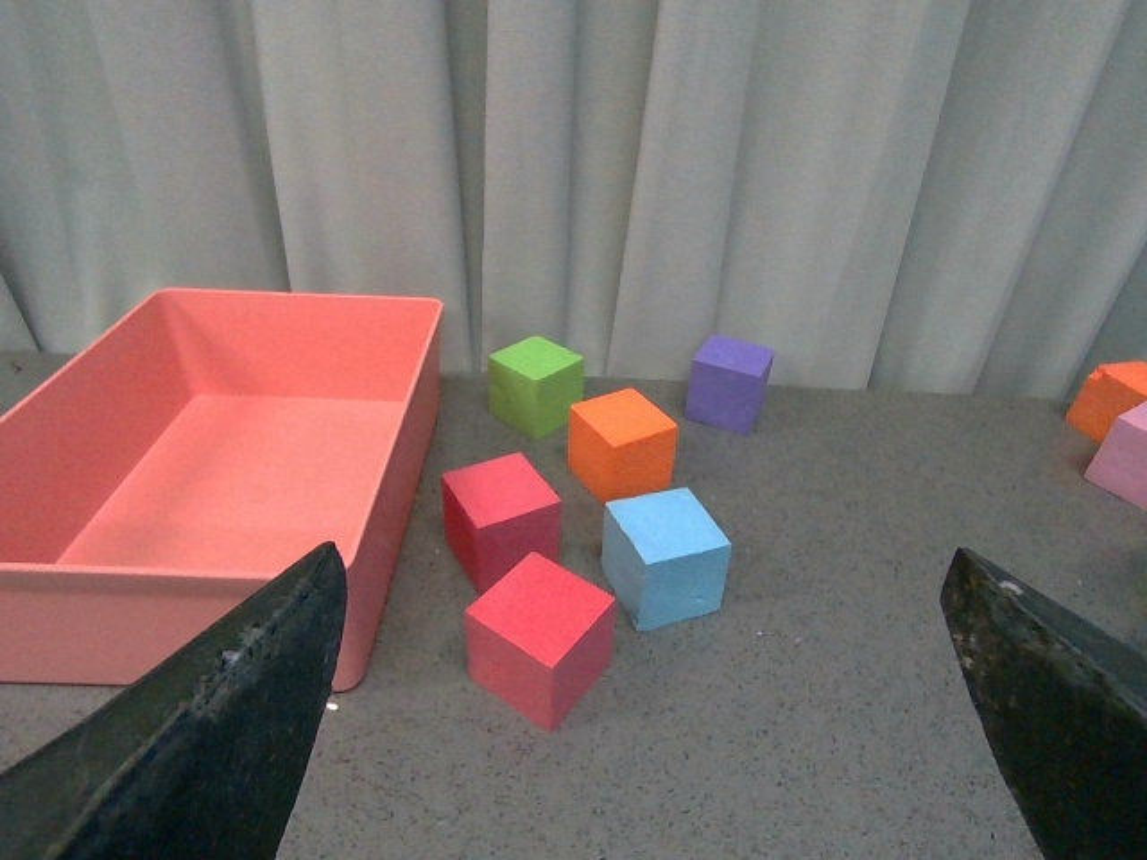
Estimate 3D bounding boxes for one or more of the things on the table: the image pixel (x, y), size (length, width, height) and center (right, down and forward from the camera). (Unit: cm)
1. pink cube: [540, 638], [6.2, 5.9, 5.8], [-1.7, 12.1, 39.6] cm

